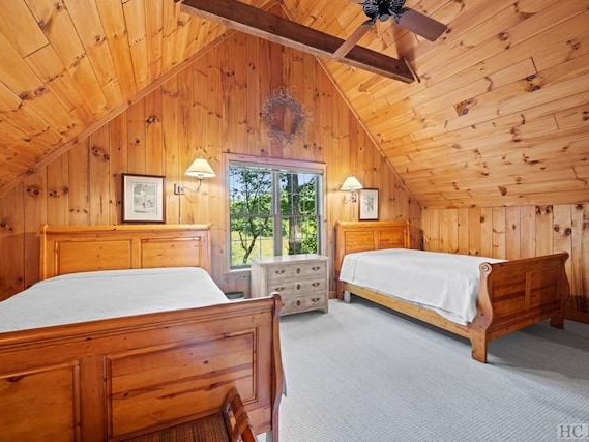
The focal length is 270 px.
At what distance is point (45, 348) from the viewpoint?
961 millimetres

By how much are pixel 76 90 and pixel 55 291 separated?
147 cm

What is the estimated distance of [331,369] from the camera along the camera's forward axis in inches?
87.2

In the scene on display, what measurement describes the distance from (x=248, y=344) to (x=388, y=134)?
3886mm

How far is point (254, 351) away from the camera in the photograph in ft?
4.18

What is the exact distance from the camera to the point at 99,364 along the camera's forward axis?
103 cm

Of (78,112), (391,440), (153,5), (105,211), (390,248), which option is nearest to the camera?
(391,440)

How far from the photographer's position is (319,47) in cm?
274

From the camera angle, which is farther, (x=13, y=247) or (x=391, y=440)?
(x=13, y=247)

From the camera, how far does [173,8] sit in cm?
219

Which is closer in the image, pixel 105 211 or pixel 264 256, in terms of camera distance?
pixel 105 211

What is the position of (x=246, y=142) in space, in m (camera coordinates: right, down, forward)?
(-0.63, -1.04, 3.60)

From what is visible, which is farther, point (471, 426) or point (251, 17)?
point (251, 17)

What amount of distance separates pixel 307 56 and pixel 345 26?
30.8 inches

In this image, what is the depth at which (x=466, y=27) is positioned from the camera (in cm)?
261

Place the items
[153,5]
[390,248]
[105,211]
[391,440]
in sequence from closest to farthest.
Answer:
[391,440] < [153,5] < [105,211] < [390,248]

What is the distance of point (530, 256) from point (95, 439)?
469 centimetres

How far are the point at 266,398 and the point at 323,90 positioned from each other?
13.3 feet

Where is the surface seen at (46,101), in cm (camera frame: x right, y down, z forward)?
(-170, -81, 186)

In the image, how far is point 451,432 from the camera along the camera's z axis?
1.55 m

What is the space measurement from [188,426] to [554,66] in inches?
146

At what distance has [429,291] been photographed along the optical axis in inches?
107

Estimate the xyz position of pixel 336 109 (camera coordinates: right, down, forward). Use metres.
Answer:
(0.66, -1.74, 4.24)
